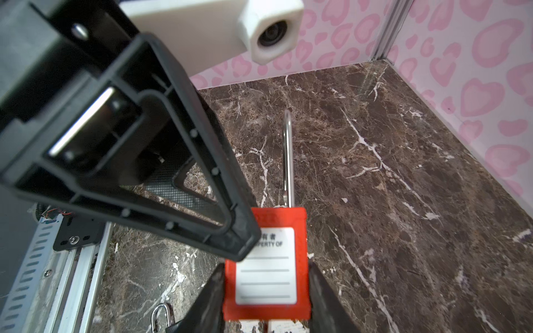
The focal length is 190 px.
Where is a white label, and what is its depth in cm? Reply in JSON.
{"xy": [265, 279], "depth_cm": 8.3}
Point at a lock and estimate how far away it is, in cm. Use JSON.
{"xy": [160, 305], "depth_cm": 26.5}
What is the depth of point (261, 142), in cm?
41.1
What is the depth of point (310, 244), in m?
0.302
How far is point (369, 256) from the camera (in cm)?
29.0
